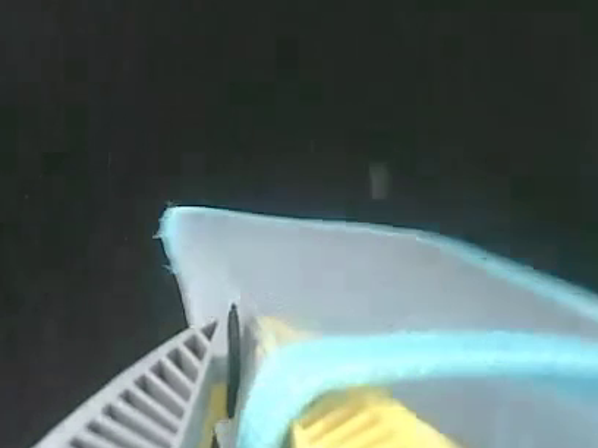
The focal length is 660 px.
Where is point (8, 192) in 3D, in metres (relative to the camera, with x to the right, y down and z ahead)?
(-0.143, -0.015, 0.332)

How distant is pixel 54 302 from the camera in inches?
12.48

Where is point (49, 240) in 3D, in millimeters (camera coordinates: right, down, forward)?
(-121, 8, 325)

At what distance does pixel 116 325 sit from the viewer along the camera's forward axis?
0.31m

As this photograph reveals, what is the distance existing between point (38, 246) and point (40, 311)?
31 millimetres

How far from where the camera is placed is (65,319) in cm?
31.5

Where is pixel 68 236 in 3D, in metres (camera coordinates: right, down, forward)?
(-0.112, 0.006, 0.325)

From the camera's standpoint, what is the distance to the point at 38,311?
1.037 feet

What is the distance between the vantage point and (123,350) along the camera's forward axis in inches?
12.19

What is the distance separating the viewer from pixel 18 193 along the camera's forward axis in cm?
33.2

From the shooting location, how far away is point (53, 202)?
13.00 inches

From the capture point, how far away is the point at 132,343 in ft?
1.02

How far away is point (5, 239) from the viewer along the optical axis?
326mm

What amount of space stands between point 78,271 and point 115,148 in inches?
2.53
